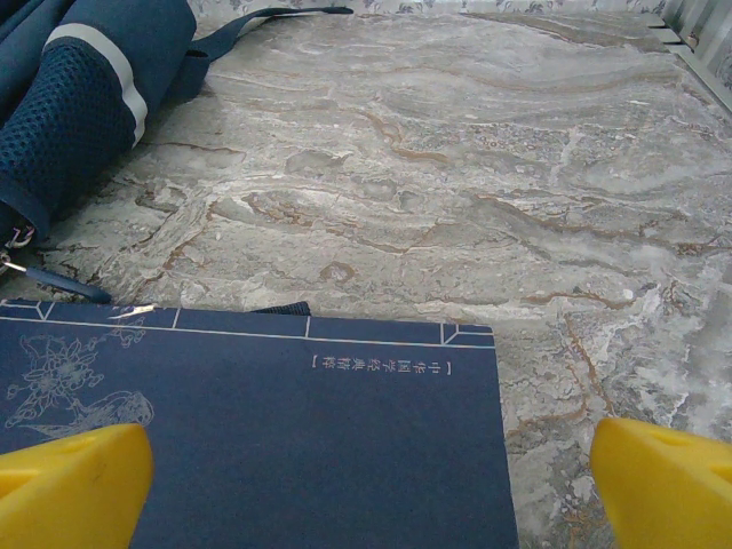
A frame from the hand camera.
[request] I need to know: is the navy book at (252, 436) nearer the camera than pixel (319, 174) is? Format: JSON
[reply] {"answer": true}
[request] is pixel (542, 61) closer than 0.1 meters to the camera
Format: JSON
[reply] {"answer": false}
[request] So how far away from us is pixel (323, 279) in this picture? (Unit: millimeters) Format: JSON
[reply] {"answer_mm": 194}
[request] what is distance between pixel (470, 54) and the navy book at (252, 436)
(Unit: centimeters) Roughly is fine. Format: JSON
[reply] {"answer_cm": 29}
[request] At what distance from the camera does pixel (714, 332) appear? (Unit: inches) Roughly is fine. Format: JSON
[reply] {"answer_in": 7}
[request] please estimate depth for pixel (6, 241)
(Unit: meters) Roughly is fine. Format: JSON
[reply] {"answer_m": 0.17}
